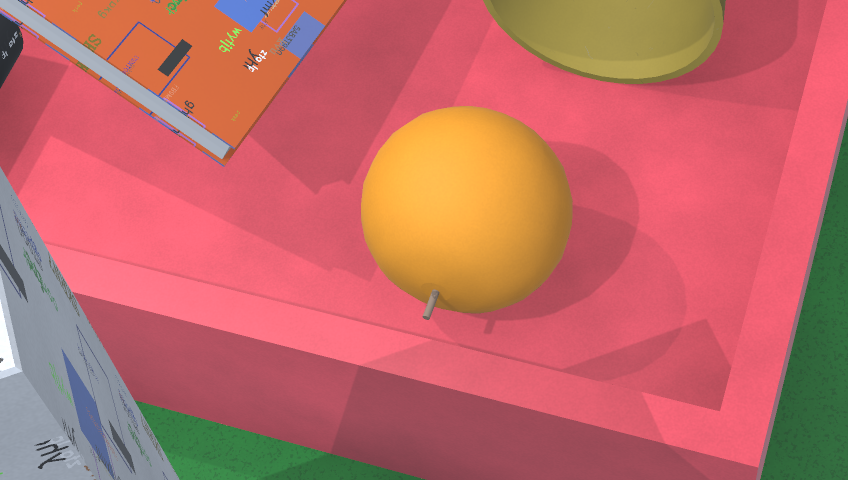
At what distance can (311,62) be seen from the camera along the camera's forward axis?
0.617m

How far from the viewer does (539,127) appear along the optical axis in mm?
590

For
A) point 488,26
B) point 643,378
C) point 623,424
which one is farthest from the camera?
point 488,26

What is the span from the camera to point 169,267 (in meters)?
0.573

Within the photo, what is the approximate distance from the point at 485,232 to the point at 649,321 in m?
0.079

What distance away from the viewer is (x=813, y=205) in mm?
475

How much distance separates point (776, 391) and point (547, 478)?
0.266ft

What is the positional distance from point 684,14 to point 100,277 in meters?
0.242

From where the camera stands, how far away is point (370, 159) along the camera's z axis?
0.590m

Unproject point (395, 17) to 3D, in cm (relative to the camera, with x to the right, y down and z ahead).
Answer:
(-1.1, -8.8, 62.5)

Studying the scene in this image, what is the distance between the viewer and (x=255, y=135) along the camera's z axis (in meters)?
0.601

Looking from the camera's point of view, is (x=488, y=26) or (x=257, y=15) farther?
(x=488, y=26)

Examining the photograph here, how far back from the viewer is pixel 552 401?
44.9 cm

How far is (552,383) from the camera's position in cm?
45.2

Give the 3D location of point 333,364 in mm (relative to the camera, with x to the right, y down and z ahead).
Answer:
(-27, 37, 468)

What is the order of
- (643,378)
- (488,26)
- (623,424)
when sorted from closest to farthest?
(623,424) → (643,378) → (488,26)

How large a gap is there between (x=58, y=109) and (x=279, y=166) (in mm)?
95

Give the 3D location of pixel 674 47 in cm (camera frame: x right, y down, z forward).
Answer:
(9.3, -7.1, 58.5)

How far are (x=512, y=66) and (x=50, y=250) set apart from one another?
0.200 m

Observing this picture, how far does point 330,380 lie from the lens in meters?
0.478

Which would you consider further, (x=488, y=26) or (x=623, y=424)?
(x=488, y=26)

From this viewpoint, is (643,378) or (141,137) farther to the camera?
(141,137)

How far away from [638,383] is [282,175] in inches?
6.15
